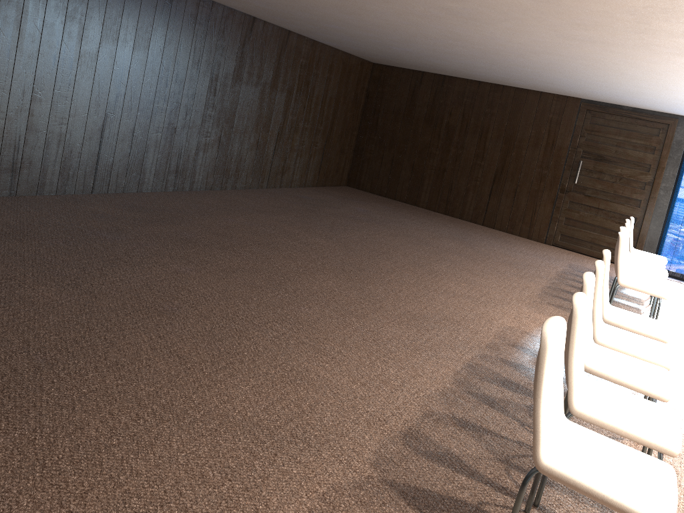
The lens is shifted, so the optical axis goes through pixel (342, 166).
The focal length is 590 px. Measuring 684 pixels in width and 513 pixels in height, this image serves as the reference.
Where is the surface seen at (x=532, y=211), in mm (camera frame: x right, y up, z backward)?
(3190, -761, -9826)

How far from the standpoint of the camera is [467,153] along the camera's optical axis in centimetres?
1038

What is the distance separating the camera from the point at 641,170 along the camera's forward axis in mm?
9097

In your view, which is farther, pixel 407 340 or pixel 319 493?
pixel 407 340

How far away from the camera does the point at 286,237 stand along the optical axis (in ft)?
20.9

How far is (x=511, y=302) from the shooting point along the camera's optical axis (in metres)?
5.72

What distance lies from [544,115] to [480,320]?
5691 mm

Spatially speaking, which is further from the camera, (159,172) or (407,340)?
(159,172)

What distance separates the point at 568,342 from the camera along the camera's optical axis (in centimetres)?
262

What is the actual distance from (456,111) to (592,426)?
295 inches

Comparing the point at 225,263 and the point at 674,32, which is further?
the point at 225,263

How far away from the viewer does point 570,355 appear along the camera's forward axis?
255 cm

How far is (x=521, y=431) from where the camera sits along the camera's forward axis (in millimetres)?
3193

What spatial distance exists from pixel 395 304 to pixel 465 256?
8.89 feet

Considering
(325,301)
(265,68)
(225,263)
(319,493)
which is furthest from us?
(265,68)

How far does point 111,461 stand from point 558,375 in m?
1.79

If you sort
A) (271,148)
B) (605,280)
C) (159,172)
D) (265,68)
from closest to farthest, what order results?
(605,280), (159,172), (265,68), (271,148)

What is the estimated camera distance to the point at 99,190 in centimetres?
653

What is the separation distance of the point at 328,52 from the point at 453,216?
3645 mm

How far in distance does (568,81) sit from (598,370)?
5338mm

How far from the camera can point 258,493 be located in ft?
7.42

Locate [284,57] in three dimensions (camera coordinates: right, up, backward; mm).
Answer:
(-873, 1637, -8847)

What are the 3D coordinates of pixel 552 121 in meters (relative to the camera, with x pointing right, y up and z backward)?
(3.49, 0.74, -9.68)
